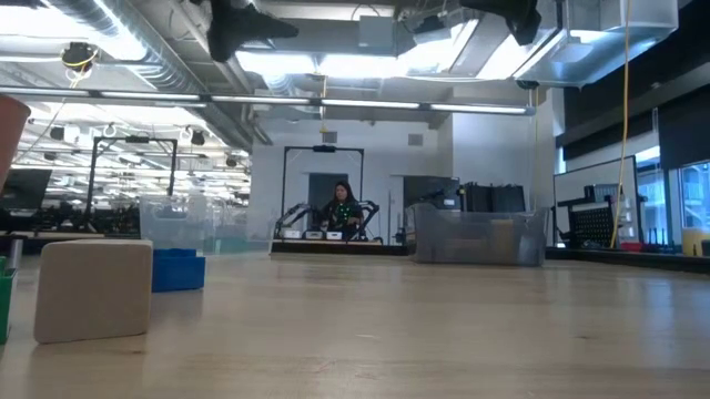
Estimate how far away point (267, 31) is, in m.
0.378
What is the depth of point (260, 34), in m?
0.381
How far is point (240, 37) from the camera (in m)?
0.382
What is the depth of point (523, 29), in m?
0.429
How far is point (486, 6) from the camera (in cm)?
41.1
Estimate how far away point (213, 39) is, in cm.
38.8
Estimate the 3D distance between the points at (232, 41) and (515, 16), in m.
0.319
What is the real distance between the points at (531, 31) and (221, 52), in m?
0.364
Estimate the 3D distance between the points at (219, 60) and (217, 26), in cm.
3.8
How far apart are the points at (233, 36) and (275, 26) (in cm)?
4.6
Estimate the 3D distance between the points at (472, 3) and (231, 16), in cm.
26.8
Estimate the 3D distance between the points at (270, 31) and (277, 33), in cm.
0.8
